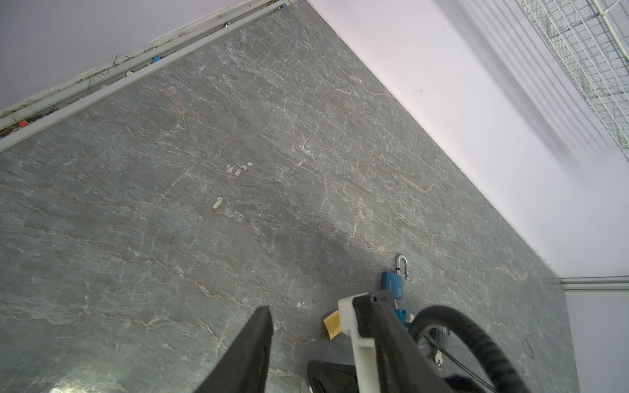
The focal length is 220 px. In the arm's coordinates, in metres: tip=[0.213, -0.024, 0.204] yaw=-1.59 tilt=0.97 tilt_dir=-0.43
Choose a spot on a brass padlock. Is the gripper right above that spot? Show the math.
Brass padlock: pixel (332, 325)
Spot straight below the gripper: (229, 303)
Gap right in the picture ≈ 0.130 m
Gap up in the picture ≈ -0.028 m
Picture right, in the arm's axes = (cos(yaw), sin(yaw)) = (cos(-1.59), sin(-1.59)) = (-0.019, -1.000)
Picture up, in the arm's axes = (-sin(yaw), cos(yaw)) = (1.000, -0.019)
Move = gap right * picture right + gap up * picture up = 0.130 * (-0.019, -1.000) + (-0.028) * (1.000, -0.019) = (-0.030, -0.129) m
New position = tip + move = (0.213, -0.024) + (-0.030, -0.129) = (0.183, -0.153) m
Length of the move = sqrt((-0.030)^2 + (-0.129)^2) = 0.132 m
Lined up (within 0.02 m)? 0.132 >= 0.02, so no
